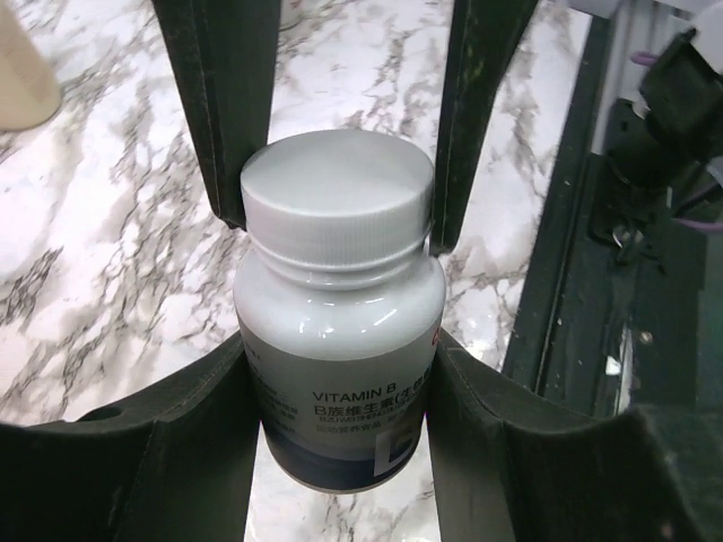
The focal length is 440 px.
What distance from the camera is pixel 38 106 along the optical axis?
1.320 feet

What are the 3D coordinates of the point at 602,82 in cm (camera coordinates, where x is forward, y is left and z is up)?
(52.2, -28.4, 23.0)

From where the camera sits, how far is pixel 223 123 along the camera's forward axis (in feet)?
0.25

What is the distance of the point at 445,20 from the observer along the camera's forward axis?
0.54m

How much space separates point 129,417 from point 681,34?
436 mm

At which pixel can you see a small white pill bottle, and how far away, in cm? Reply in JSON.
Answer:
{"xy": [340, 374], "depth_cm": 8.9}

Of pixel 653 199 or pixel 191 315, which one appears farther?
pixel 653 199

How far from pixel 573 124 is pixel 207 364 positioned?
505 mm

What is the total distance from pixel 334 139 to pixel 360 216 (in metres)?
0.03

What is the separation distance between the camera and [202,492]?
0.09m

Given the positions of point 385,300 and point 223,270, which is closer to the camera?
point 385,300

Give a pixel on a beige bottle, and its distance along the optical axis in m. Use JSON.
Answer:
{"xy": [23, 68], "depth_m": 0.374}

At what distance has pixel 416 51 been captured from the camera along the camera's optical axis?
511 mm

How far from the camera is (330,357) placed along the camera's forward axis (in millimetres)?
85

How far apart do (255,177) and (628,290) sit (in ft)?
1.36

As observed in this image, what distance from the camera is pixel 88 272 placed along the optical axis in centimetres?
36.0

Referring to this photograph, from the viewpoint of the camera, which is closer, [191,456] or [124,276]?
[191,456]

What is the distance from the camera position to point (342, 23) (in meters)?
0.52

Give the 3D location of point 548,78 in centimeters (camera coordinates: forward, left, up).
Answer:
(51.4, -21.5, 23.2)

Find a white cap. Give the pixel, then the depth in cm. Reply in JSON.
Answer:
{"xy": [340, 192], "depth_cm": 7.7}
